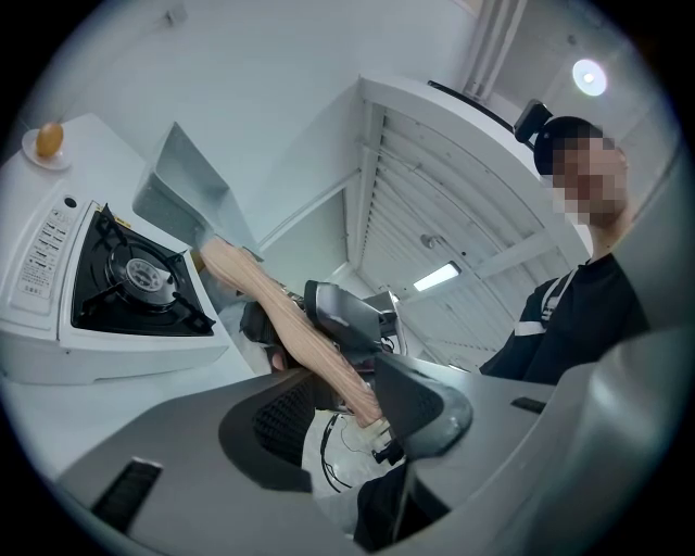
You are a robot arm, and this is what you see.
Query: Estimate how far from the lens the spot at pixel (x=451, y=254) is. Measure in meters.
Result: Maybe 2.035 m.
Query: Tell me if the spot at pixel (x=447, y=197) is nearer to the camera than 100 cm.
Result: no
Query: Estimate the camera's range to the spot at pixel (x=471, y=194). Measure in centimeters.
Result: I'd say 125.8 cm.
